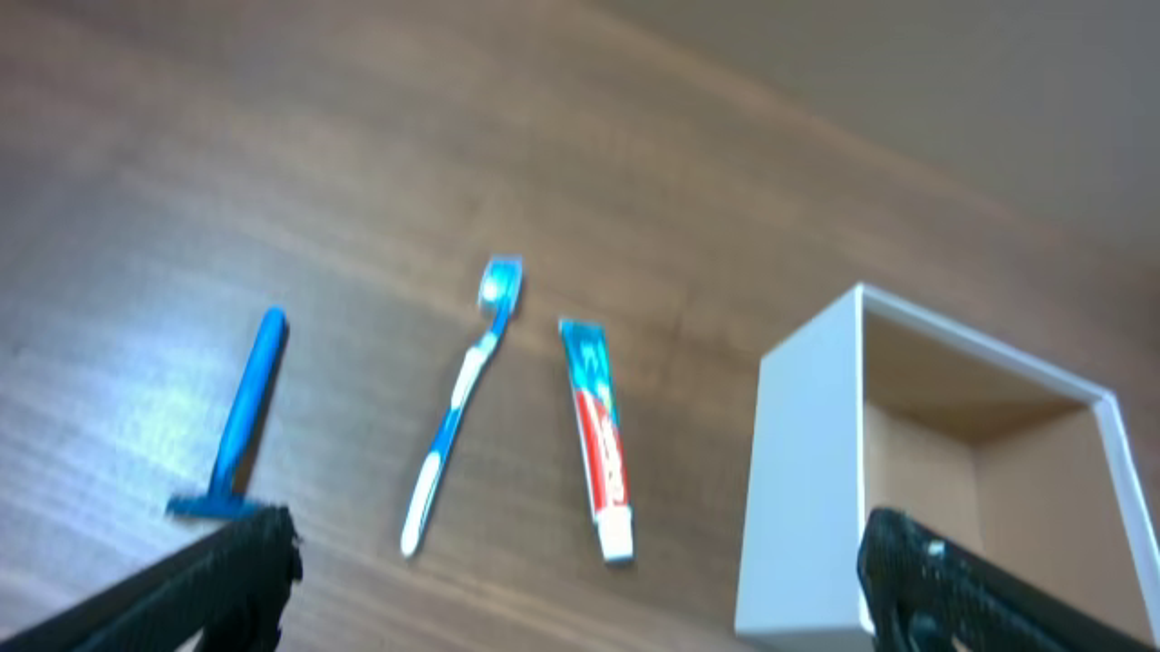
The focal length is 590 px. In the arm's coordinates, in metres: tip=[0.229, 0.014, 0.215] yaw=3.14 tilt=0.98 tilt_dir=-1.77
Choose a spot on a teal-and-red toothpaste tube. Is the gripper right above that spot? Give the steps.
Teal-and-red toothpaste tube: at (586, 346)
Going straight down, the gripper lands at: (444, 608)
Gap right in the picture ~ 0.070 m
Gap up in the picture ~ 0.149 m
Picture right, in the arm's axes = (cos(yaw), sin(yaw)) = (cos(3.14), sin(3.14)) = (-1.000, 0.002)
Picture up, in the arm's axes = (-sin(yaw), cos(yaw)) = (-0.002, -1.000)
Move = gap right * picture right + gap up * picture up = 0.070 * (-1.000, 0.002) + 0.149 * (-0.002, -1.000) = (-0.070, -0.149) m
Target = tip + move = (0.229, 0.014) + (-0.070, -0.149) = (0.159, -0.135) m
Distance to move = sqrt((-0.070)**2 + (-0.149)**2) = 0.165 m
Lined up (within 0.02 m)? 0.165 >= 0.02, so no
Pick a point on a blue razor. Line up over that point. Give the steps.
Blue razor: at (223, 506)
Going straight down, the gripper lands at: (444, 608)
Gap right in the picture ~ -0.107 m
Gap up in the picture ~ 0.040 m
Picture right, in the arm's axes = (cos(yaw), sin(yaw)) = (cos(3.14), sin(3.14)) = (-1.000, 0.002)
Picture up, in the arm's axes = (-sin(yaw), cos(yaw)) = (-0.002, -1.000)
Move = gap right * picture right + gap up * picture up = -0.107 * (-1.000, 0.002) + 0.040 * (-0.002, -1.000) = (0.107, -0.040) m
Target = tip + move = (0.229, 0.014) + (0.107, -0.040) = (0.336, -0.026) m
Distance to move = sqrt(0.107**2 + (-0.040)**2) = 0.114 m
Lined up before the move (within 0.02 m)? 0.114 >= 0.02, so no
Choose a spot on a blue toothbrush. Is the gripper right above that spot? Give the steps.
Blue toothbrush: at (501, 281)
Going straight down, the gripper lands at: (444, 608)
Gap right in the picture ~ 0.014 m
Gap up in the picture ~ 0.187 m
Picture right, in the arm's axes = (cos(yaw), sin(yaw)) = (cos(3.14), sin(3.14)) = (-1.000, 0.002)
Picture up, in the arm's axes = (-sin(yaw), cos(yaw)) = (-0.002, -1.000)
Move = gap right * picture right + gap up * picture up = 0.014 * (-1.000, 0.002) + 0.187 * (-0.002, -1.000) = (-0.014, -0.187) m
Target = tip + move = (0.229, 0.014) + (-0.014, -0.187) = (0.215, -0.173) m
Distance to move = sqrt((-0.014)**2 + (-0.187)**2) = 0.188 m
Lined up (within 0.02 m)? 0.188 >= 0.02, so no
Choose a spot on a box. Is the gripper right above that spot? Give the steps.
Box: at (919, 422)
Going straight down, the gripper lands at: (444, 608)
Gap right in the picture ~ 0.331 m
Gap up in the picture ~ 0.129 m
Picture right, in the arm's axes = (cos(yaw), sin(yaw)) = (cos(3.14), sin(3.14)) = (-1.000, 0.002)
Picture up, in the arm's axes = (-sin(yaw), cos(yaw)) = (-0.002, -1.000)
Move = gap right * picture right + gap up * picture up = 0.331 * (-1.000, 0.002) + 0.129 * (-0.002, -1.000) = (-0.331, -0.128) m
Target = tip + move = (0.229, 0.014) + (-0.331, -0.128) = (-0.102, -0.114) m
Distance to move = sqrt((-0.331)**2 + (-0.128)**2) = 0.355 m
Lined up (within 0.02 m)? 0.355 >= 0.02, so no
